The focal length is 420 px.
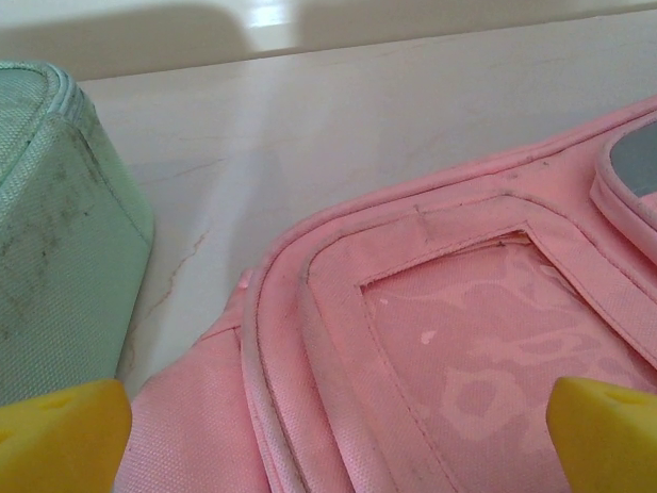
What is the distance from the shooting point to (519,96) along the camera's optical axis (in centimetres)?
30.1

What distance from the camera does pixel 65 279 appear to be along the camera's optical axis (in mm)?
169

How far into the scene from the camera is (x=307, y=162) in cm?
27.1

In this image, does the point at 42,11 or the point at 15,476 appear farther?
the point at 42,11

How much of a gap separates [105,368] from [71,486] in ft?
0.365

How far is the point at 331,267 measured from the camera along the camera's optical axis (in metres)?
0.150

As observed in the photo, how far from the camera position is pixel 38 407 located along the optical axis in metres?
0.078

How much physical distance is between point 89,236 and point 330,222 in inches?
4.30

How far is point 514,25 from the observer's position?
1.320 feet

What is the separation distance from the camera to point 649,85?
294mm

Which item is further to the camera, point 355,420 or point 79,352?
point 79,352

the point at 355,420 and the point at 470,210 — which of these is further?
the point at 470,210

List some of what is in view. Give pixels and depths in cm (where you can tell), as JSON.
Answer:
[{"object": "bag", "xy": [457, 343]}, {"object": "case", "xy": [42, 235], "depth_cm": 16.0}]

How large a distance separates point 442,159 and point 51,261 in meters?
0.213

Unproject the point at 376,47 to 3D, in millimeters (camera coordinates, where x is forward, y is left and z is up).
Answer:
(381, -44, 183)

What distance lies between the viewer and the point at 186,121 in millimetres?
321

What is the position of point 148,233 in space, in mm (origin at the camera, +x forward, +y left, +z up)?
(229, 99, 7)

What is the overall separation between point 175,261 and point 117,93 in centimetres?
22.7
